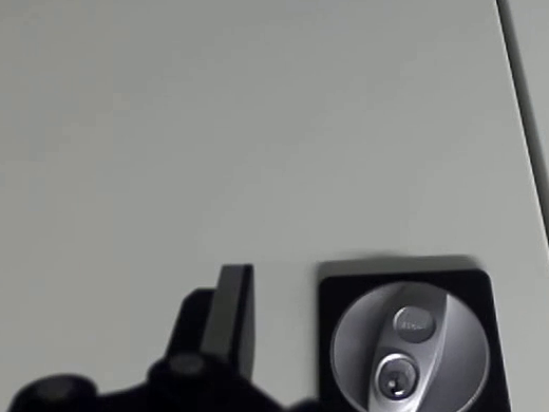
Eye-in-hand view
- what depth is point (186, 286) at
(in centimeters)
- Roughly 38.7 centimeters from the viewpoint.
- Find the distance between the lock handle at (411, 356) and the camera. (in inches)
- I'd estimate 13.0 inches.
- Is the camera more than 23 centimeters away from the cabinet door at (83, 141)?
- yes
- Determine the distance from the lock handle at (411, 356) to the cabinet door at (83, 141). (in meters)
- roughly 0.245 meters
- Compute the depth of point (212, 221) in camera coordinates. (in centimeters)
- Its depth is about 40.8 centimeters.
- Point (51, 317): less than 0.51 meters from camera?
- yes
